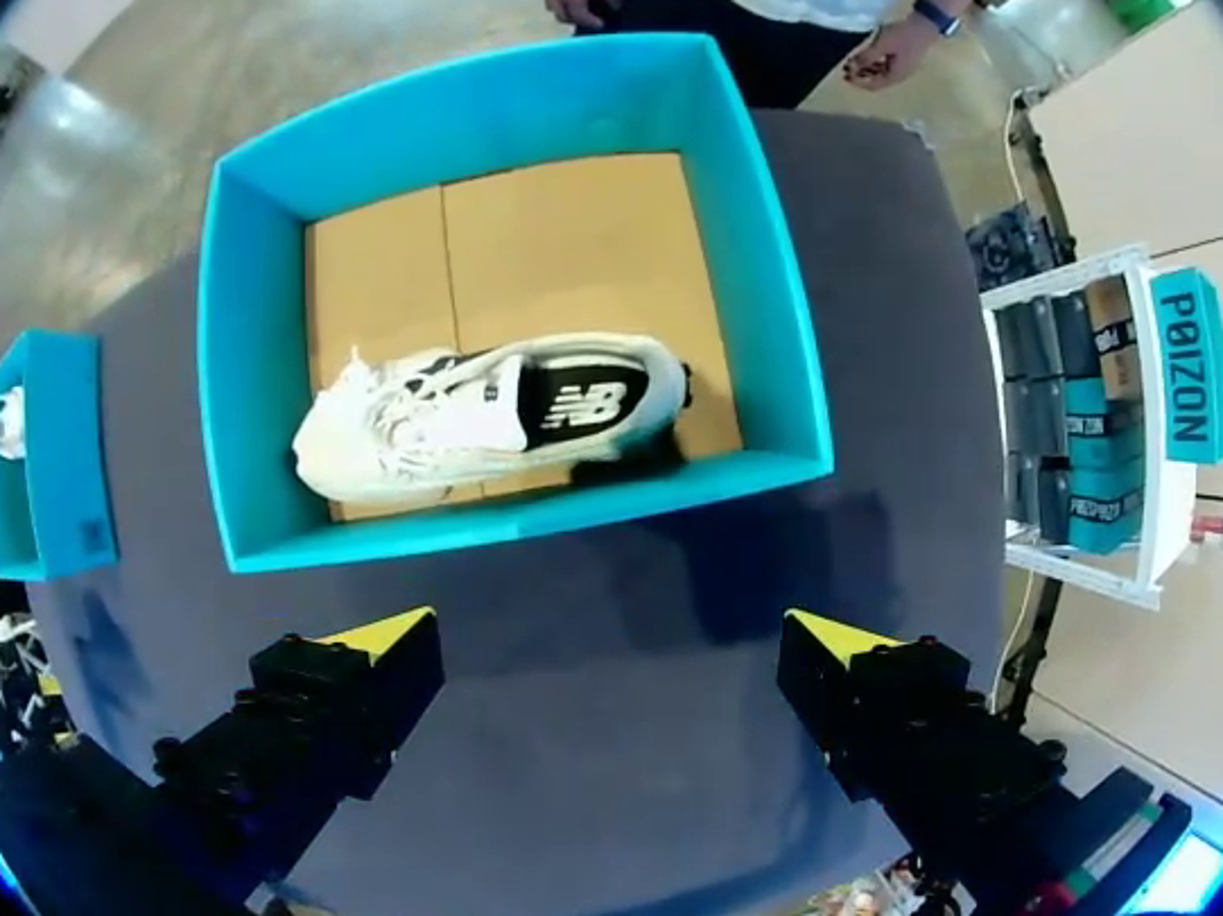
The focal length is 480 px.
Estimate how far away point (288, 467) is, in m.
0.31
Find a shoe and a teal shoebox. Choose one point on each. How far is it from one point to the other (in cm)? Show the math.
Shoe: pixel (428, 421), depth: about 26.9 cm
Teal shoebox: pixel (609, 93), depth: about 27.8 cm
Difference across the image: about 26.4 cm
Depth difference = 27.8 - 26.9 = 0.9 cm
Total distance = sqrt(difference across the image^2 + depth difference^2) = sqrt(26.4^2 + 0.9^2) = 26.4 cm
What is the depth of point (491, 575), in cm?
37.0
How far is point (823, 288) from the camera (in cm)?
37.7
